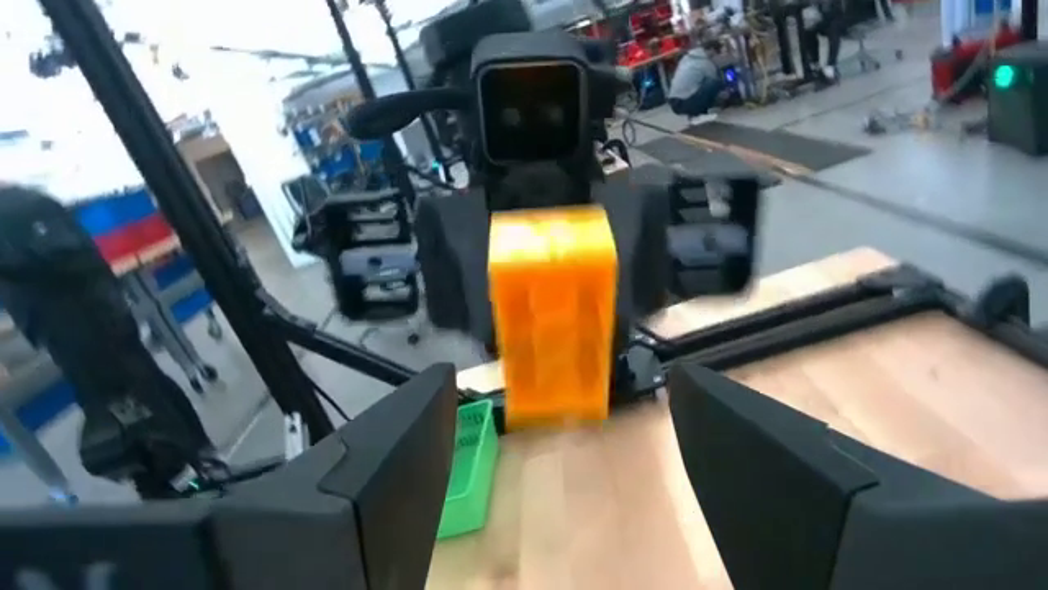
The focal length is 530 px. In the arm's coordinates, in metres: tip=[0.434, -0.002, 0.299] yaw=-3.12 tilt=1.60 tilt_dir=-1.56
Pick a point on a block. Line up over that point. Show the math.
Block: pixel (554, 315)
Where the gripper would land: below the picture
Gap right in the picture ≈ -0.001 m
Gap up in the picture ≈ 0.019 m
Picture right, in the arm's axes = (cos(yaw), sin(yaw)) = (cos(-3.12), sin(-3.12)) = (-1.000, -0.022)
Picture up, in the arm's axes = (-sin(yaw), cos(yaw)) = (0.022, -1.000)
Move = gap right · picture right + gap up · picture up = -0.001 · (-1.000, -0.022) + 0.019 · (0.022, -1.000) = (0.001, -0.019) m
Goal = tip + move = (0.434, -0.002) + (0.001, -0.019) = (0.435, -0.021) m
Length of the move = √(0.001² + (-0.019)²) = 0.019 m
Lined up before the move (within 0.02 m)? 0.019 < 0.02, so yes
